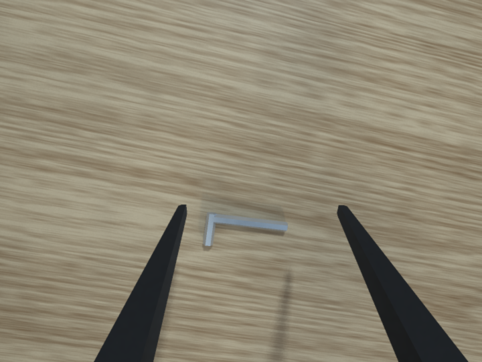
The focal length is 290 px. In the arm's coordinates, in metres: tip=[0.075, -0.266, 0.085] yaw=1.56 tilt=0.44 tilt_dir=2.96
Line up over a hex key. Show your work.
Hex key: pixel (238, 222)
Where the gripper would land: (249, 191)
Offset right in the picture ~ -0.007 m
Offset up in the picture ~ -0.017 m
Picture right, in the arm's axes = (cos(yaw), sin(yaw)) = (cos(1.56), sin(1.56)) = (0.011, 1.000)
Picture up, in the arm's axes = (-sin(yaw), cos(yaw)) = (-1.000, 0.011)
Move = offset right * picture right + offset up * picture up = -0.007 * (0.011, 1.000) + (-0.017) * (-1.000, 0.011) = (0.017, -0.007) m
Target = tip + move = (0.075, -0.266) + (0.017, -0.007) = (0.092, -0.273) m
Length of the move = sqrt(0.017**2 + (-0.007)**2) = 0.018 m
Lined up already (within 0.02 m)? 0.018 < 0.02, so yes
